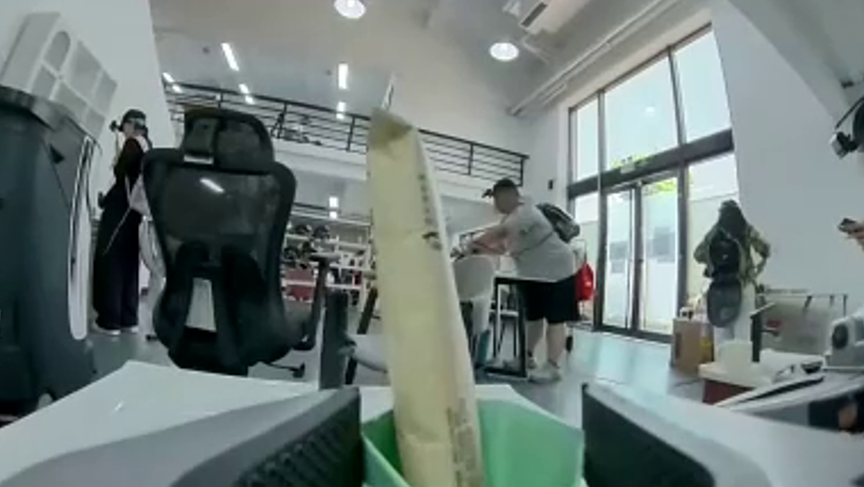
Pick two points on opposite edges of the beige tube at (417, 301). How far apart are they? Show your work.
Actual size ~ 2.4 cm
Endpoints: (383, 306), (455, 296)
Apparent size = sqrt((455 - 383)**2 + (306 - 296)**2) = 73 px
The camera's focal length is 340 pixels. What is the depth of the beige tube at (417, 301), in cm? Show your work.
Depth = focal length * actual size / apparent size = 340 * 2.4 / 73 = 11.2 cm
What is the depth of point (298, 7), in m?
5.29
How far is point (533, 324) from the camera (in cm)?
261.6
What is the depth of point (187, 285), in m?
0.84
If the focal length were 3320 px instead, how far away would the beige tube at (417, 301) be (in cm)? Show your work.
Depth = focal length * actual size / apparent size = 3320 * 2.4 / 73 = 109.2 cm
